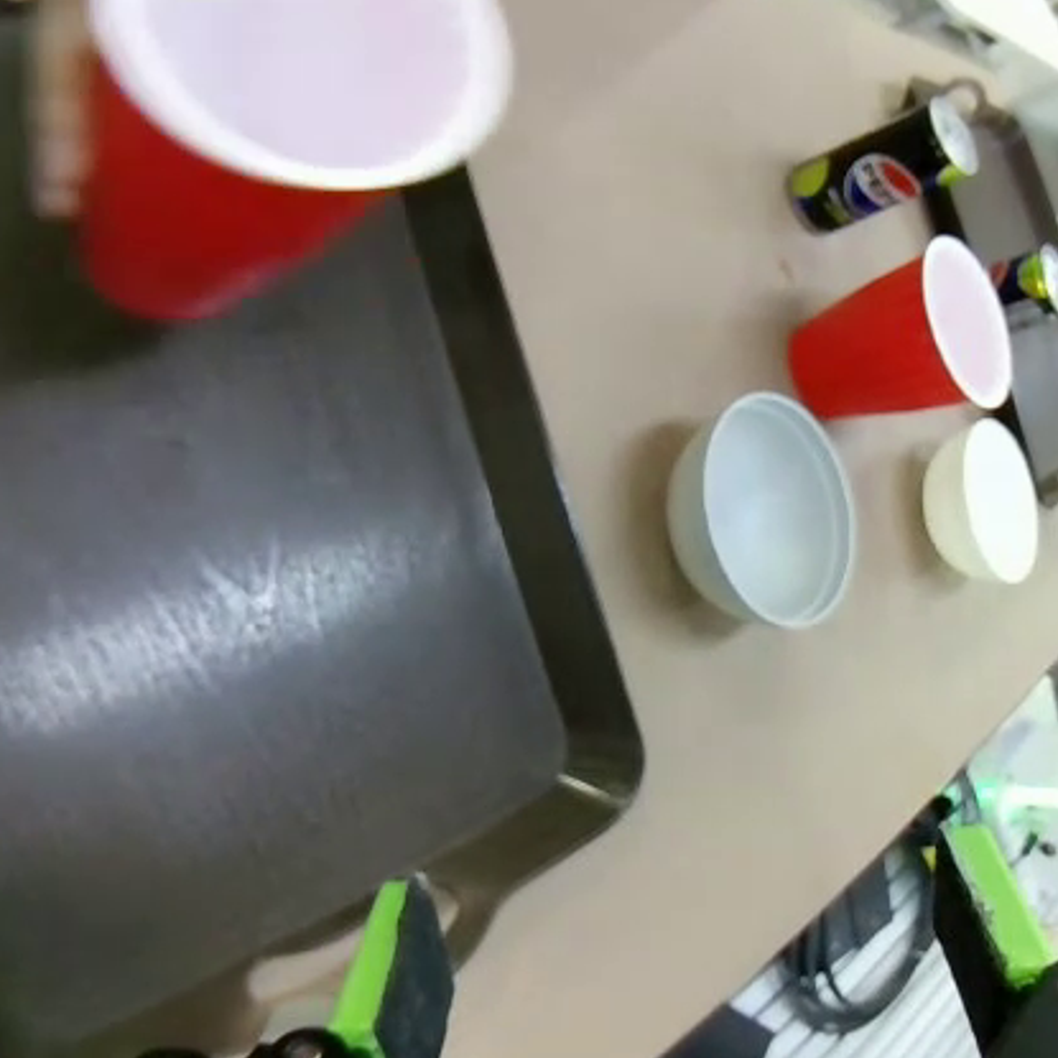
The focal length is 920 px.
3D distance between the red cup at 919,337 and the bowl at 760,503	5 inches
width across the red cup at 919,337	3 inches
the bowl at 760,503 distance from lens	19 inches
